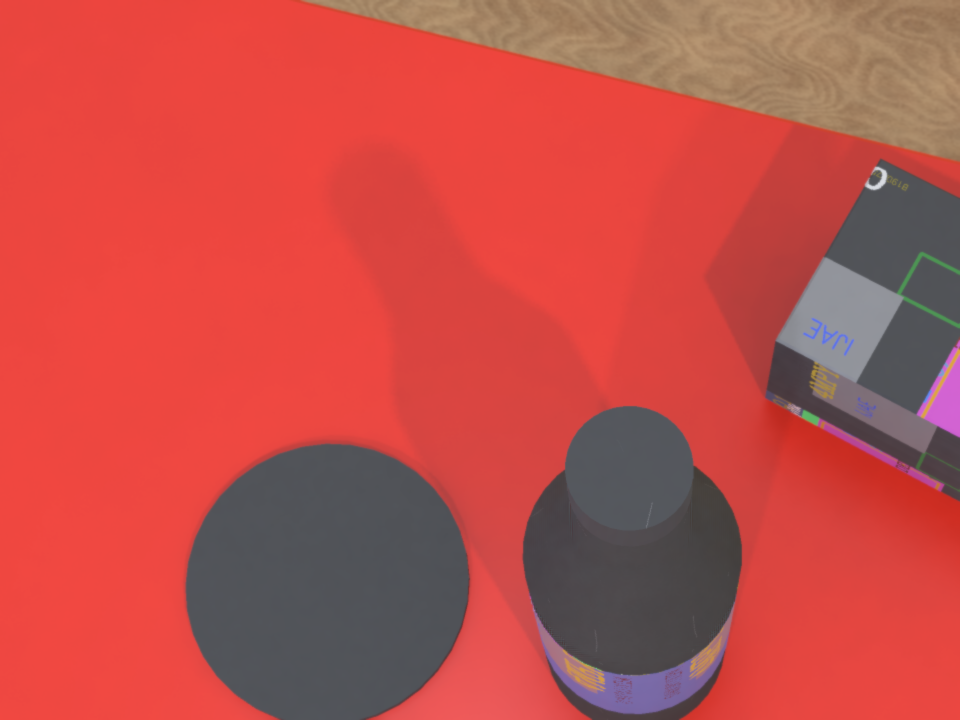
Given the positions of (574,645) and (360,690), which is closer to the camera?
(574,645)

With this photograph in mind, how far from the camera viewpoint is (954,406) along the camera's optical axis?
0.678 metres

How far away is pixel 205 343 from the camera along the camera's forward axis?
773mm

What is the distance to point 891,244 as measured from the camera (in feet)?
2.280

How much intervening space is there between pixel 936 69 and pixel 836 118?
0.122 m

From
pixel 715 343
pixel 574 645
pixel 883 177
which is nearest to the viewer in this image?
pixel 574 645

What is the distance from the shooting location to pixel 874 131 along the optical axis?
1.484 metres

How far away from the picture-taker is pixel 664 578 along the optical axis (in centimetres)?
56.0

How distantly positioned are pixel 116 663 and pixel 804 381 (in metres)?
0.249

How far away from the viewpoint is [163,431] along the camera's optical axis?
0.765 metres

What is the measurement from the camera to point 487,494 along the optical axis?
0.750 m

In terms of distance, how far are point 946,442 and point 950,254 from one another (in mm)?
59

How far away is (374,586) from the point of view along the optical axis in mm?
739

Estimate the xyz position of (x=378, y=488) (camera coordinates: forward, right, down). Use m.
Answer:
(0.749, -0.035, 0.044)

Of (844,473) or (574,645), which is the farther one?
(844,473)

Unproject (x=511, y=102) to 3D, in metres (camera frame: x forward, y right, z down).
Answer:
(0.792, 0.011, -0.093)

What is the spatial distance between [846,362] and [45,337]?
28.5 cm
